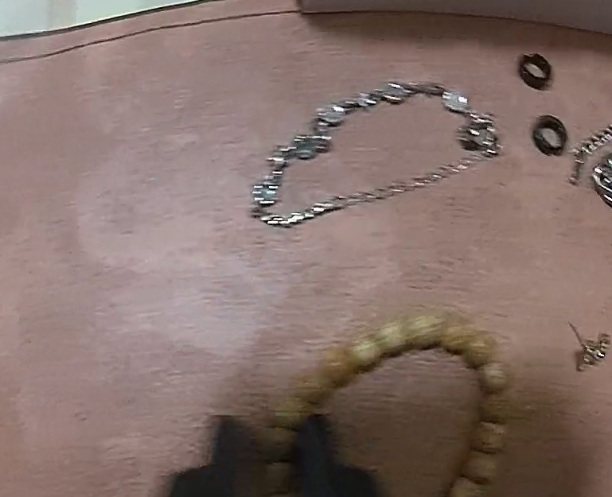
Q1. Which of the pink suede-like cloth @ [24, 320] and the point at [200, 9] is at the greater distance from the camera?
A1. the point at [200, 9]

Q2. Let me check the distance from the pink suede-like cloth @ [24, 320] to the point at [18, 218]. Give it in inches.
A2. 1.3 inches

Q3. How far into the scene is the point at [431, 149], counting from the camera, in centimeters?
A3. 14.4 centimeters

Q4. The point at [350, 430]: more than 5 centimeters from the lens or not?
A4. yes

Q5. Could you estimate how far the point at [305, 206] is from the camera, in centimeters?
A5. 13.9 centimeters

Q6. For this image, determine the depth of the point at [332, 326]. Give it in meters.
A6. 0.130 meters

